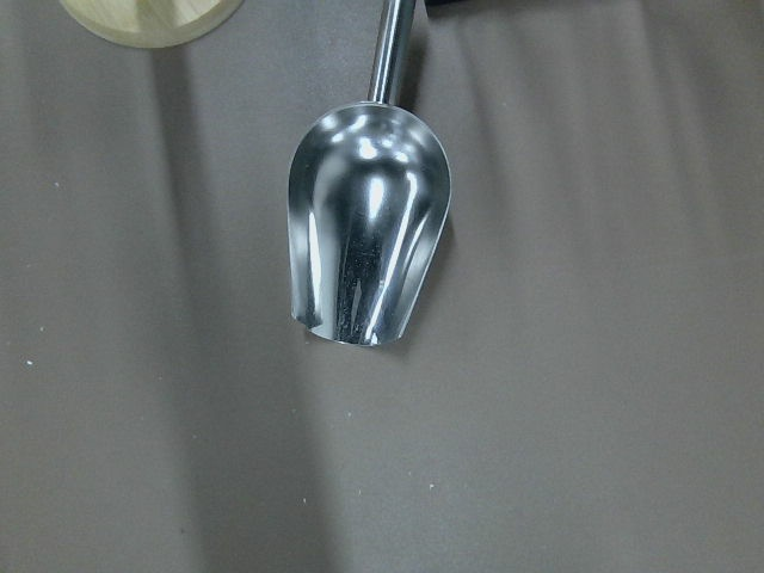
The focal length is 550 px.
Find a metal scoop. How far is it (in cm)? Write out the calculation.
Position in the image: (368, 250)
Endpoints: (290, 173), (449, 173)
Span in pixels = 449 − 290 = 159 px
True span ≈ 9.3 cm
Distance = focal length × true span / span in pixels = 550 × 9.3 / 159 = 32.2 cm
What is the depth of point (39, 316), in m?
0.363
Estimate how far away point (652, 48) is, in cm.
36.3
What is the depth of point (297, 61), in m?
0.367
